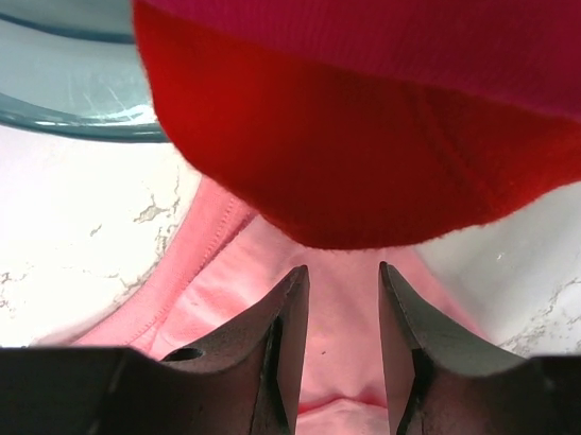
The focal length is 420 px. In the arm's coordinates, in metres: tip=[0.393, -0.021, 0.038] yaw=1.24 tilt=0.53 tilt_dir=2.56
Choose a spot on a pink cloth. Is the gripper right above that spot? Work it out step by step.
Pink cloth: at (225, 259)
Spot straight below the gripper: (334, 250)
Error right in the picture ≈ -0.043 m
Error up in the picture ≈ -0.003 m
Picture right, in the arm's axes = (cos(yaw), sin(yaw)) = (cos(1.24), sin(1.24)) = (0.325, 0.946)
Picture up, in the arm's axes = (-sin(yaw), cos(yaw)) = (-0.946, 0.325)
Move = error right × picture right + error up × picture up = -0.043 × (0.325, 0.946) + (-0.003) × (-0.946, 0.325) = (-0.011, -0.042) m
New position = tip + move = (0.393, -0.021) + (-0.011, -0.042) = (0.382, -0.063) m
Distance to move = √((-0.011)² + (-0.042)²) = 0.043 m
Lined up (within 0.02 m)? 0.043 ≥ 0.02, so no
